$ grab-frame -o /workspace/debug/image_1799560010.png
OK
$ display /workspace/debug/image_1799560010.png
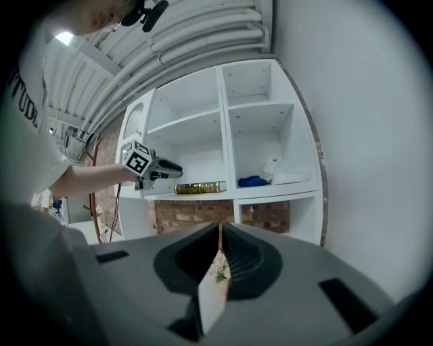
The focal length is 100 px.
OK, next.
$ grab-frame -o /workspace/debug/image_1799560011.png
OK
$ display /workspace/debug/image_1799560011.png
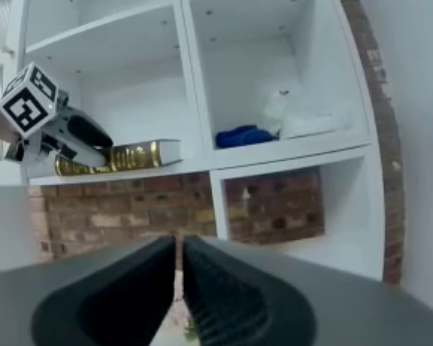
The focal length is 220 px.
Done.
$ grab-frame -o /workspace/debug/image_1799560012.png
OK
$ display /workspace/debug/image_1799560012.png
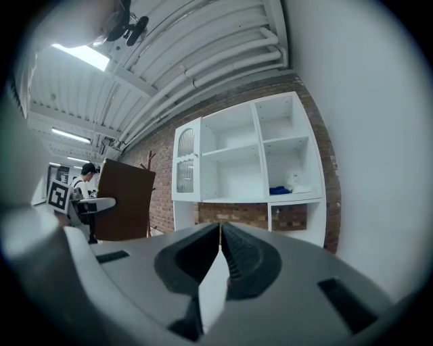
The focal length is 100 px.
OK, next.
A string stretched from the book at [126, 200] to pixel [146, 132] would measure 237.5 cm.
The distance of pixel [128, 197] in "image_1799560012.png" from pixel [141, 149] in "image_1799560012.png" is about 234.7 cm.
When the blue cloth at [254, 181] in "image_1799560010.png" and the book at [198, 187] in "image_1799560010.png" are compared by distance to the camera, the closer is the blue cloth.
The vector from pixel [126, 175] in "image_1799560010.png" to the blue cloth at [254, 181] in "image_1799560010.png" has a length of 43.7 cm.
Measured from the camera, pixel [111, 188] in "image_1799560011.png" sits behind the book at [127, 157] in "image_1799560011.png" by 35.6 cm.
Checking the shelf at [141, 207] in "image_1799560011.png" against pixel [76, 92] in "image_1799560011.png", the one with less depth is pixel [76, 92] in "image_1799560011.png".
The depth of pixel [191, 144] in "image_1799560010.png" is 63.4 cm.
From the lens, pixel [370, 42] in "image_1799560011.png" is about 63.3 cm away.
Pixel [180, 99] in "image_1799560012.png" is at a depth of 123.7 cm.
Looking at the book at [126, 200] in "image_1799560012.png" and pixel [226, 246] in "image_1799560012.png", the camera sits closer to pixel [226, 246] in "image_1799560012.png".
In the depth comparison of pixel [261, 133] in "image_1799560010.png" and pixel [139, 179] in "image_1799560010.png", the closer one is pixel [139, 179] in "image_1799560010.png".
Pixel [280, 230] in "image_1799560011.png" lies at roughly 69.5 cm from the camera.
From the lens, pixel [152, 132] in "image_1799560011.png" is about 61.1 cm away.
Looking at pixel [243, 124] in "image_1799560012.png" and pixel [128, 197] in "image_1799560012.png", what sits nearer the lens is pixel [128, 197] in "image_1799560012.png".
